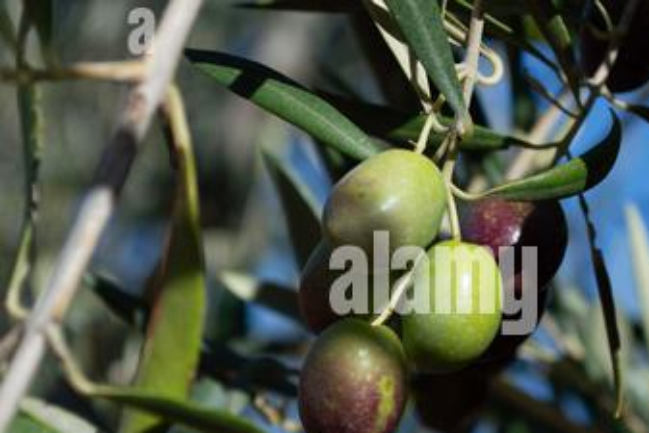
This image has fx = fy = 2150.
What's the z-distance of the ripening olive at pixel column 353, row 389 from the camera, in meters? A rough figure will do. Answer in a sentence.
The ripening olive at pixel column 353, row 389 lies at roughly 0.32 m from the camera.
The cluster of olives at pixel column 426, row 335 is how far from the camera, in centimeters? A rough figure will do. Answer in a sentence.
The range from the camera to the cluster of olives at pixel column 426, row 335 is 32 cm.
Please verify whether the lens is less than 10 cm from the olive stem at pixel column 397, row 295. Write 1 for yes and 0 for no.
0
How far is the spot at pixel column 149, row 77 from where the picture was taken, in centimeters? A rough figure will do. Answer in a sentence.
From the lens, the spot at pixel column 149, row 77 is about 30 cm away.
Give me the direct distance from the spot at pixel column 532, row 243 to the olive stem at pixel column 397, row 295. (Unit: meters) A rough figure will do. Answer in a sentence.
The direct distance between the spot at pixel column 532, row 243 and the olive stem at pixel column 397, row 295 works out to 0.03 m.
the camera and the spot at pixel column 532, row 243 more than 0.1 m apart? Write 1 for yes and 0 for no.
1
